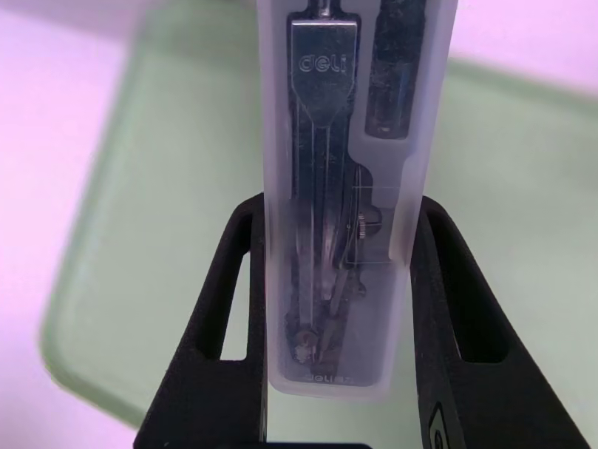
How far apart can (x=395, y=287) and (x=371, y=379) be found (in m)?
0.03

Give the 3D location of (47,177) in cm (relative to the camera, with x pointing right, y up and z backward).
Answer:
(-17.5, 3.2, -32.9)

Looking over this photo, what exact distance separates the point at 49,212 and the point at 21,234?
2.8cm

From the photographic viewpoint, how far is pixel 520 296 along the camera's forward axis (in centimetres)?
25.0

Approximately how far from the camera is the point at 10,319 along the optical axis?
0.33 m

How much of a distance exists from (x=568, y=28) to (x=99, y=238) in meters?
0.30

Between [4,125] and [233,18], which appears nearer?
[233,18]

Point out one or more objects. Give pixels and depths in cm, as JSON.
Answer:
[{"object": "translucent plastic case", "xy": [350, 185], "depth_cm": 10.1}]

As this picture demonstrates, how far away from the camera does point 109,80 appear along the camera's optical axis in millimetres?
319

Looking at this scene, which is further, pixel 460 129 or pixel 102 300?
pixel 102 300

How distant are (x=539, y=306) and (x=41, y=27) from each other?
36.5 cm

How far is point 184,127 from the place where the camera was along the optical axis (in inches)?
11.90

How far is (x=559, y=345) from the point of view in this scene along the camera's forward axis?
0.805ft

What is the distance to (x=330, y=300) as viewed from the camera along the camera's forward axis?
0.377 ft

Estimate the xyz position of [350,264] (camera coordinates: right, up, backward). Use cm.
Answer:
(1.2, -0.9, -11.0)

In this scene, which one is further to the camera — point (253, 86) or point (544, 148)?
point (253, 86)

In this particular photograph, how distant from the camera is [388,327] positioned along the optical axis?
11.7cm

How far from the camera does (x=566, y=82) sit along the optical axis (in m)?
0.25
